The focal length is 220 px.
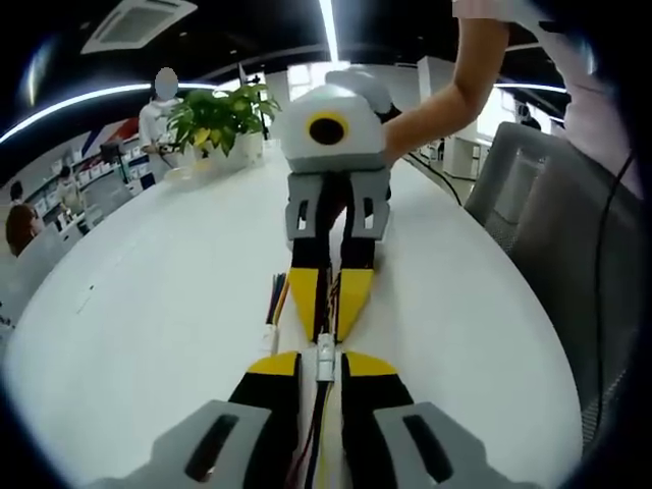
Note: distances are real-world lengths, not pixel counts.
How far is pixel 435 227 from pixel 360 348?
0.194m

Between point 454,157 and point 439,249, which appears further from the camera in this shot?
point 454,157

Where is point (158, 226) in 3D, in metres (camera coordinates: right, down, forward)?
(-0.339, -0.055, 0.342)

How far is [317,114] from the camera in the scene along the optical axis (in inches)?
4.73

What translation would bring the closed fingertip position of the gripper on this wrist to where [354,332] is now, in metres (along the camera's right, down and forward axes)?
(0.023, 0.005, 0.018)

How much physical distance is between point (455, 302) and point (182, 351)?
224 millimetres

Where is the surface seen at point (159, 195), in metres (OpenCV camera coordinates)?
(-0.614, -0.218, 0.607)

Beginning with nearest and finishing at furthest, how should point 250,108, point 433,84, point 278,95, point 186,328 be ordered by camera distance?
point 186,328 < point 250,108 < point 433,84 < point 278,95

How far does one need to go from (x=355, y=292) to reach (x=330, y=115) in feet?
0.385

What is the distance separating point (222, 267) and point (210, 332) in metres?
0.086

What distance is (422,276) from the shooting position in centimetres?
18.1

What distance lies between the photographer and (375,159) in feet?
0.501

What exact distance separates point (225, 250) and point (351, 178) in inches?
6.76

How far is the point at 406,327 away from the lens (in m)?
0.140

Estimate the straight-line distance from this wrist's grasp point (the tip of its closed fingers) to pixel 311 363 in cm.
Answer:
2.1

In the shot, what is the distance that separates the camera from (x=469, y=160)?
287.2 cm

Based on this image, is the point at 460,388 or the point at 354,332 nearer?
the point at 460,388

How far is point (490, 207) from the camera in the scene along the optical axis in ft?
0.834

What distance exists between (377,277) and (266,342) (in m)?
0.108

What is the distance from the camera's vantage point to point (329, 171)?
16.9cm

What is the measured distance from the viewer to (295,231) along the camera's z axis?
158 millimetres

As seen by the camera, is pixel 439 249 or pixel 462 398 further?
pixel 439 249

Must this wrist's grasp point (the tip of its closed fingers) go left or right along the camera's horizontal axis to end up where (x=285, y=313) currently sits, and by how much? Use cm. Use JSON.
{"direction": "left", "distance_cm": 2.7}

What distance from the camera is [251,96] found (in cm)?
50.1

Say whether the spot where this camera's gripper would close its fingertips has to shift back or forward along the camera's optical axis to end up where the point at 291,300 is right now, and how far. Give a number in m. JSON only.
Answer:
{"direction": "forward", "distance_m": 0.048}

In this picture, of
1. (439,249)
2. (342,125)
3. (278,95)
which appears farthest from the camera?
(278,95)

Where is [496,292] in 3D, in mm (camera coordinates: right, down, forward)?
(160, 36, 149)
